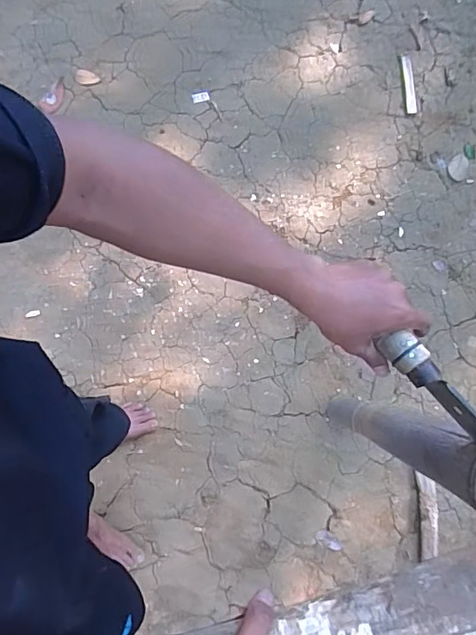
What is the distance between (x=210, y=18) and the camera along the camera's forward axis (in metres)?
1.53

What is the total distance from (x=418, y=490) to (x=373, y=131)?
3.499ft

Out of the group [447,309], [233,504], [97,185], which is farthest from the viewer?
[447,309]

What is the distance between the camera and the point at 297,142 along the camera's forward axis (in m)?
1.48

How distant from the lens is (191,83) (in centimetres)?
150.0

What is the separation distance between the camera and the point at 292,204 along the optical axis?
1455 mm

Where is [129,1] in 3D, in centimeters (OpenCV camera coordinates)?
(-35.4, -102.8, 151.8)

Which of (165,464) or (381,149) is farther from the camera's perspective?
(381,149)

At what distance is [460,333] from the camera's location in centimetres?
142.3

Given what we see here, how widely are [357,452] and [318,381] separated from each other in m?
0.21

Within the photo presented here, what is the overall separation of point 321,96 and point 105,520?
1.38 meters

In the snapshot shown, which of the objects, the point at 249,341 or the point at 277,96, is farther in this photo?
the point at 277,96

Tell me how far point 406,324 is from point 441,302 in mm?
1064

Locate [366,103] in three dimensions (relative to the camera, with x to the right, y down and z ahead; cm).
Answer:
(41.1, -68.6, 153.0)

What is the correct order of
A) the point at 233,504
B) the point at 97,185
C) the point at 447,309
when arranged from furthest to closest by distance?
the point at 447,309, the point at 233,504, the point at 97,185

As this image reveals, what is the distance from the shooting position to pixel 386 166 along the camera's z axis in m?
1.49

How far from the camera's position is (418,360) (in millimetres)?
454

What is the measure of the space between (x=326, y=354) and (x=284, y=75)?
89.9 cm

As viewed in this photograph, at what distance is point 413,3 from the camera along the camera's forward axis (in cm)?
160.2

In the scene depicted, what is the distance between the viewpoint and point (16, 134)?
23.1cm

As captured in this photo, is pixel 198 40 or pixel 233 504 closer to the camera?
pixel 233 504

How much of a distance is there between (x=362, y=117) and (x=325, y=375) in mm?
823

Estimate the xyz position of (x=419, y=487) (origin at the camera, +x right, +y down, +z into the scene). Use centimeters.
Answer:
(49.0, 45.8, 134.2)
